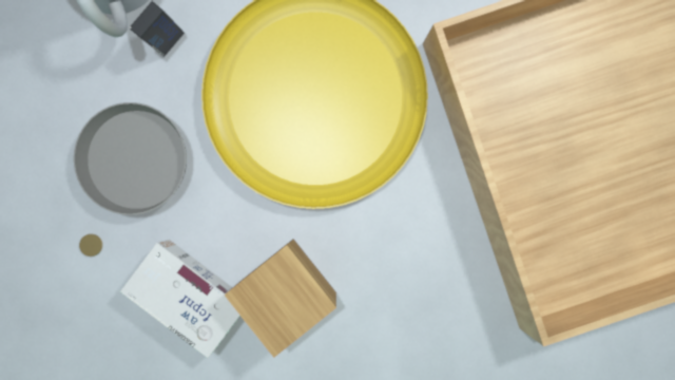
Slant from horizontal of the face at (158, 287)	0°
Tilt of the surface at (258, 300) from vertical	90°
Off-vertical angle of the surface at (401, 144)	68°
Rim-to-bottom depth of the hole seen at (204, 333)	0.5 centimeters
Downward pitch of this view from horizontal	90°
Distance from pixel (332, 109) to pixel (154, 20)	14.8 centimeters
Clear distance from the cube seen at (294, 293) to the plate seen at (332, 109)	2.6 centimeters
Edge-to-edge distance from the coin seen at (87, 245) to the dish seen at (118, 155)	2.9 centimeters
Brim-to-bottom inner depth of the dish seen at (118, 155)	1.4 centimeters
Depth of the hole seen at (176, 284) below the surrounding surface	0.3 centimeters
